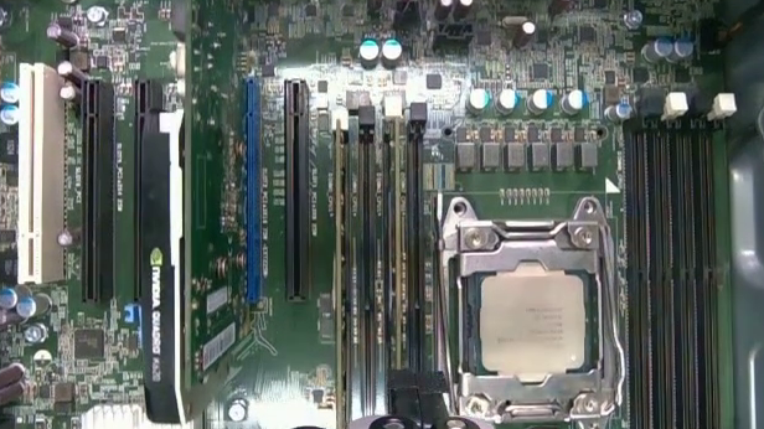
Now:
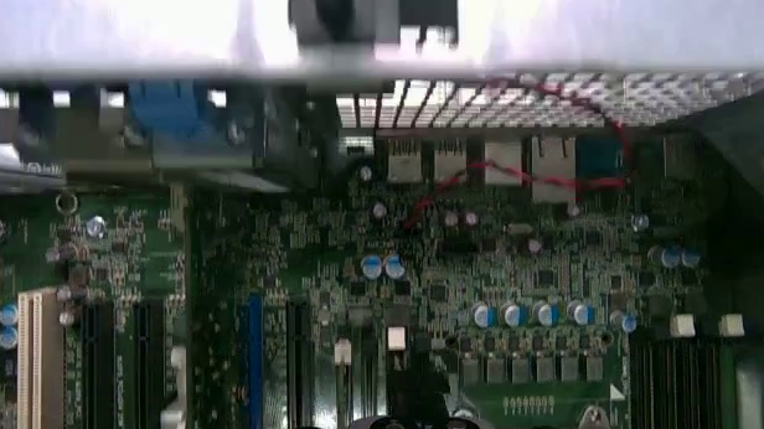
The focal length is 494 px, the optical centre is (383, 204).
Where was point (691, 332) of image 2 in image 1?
[684, 108]
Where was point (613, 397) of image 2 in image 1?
[608, 191]
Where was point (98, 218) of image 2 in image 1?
[99, 8]
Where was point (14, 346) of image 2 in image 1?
[15, 122]
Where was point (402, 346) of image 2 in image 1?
[399, 115]
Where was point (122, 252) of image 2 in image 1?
[122, 41]
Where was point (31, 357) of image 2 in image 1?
[32, 130]
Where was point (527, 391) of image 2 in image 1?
[523, 182]
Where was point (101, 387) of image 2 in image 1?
[100, 170]
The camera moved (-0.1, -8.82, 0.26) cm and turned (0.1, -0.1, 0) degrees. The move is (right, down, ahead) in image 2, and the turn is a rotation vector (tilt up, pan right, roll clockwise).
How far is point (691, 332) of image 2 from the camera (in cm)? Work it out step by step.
Same point in image 1: (684, 108)
Lens distortion: small
Without the rotation = (684, 108) rotated by (-0.1, 0.1, 0) degrees = (685, 109)
Shift in y = 109 - 332 = -223 px
Pixels from centre = 109 - 204 = -95 px
Depth = (focal length × move down - pixels from centre × move ahead) / shift = (494 × (-8.82) - (-95) × 0.26) / (-223) = (-4357.08 - (-24.7)) / (-223) = -4332.38 / (-223) = 19.4 cm
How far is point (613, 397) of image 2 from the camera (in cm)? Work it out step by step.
Same point in image 1: (608, 191)
Lens distortion: small
Without the rotation = (608, 191) rotated by (-0.1, 0.1, 0) degrees = (609, 192)
Shift in y = 192 - 397 = -205 px
Pixels from centre = 192 - 204 = -12 px
Depth = (focal length × move down - pixels from centre × move ahead) / shift = (494 × (-8.82) - (-12) × 0.26) / (-205) = (-4357.08 - (-3.12)) / (-205) = -4353.96 / (-205) = 21.2 cm
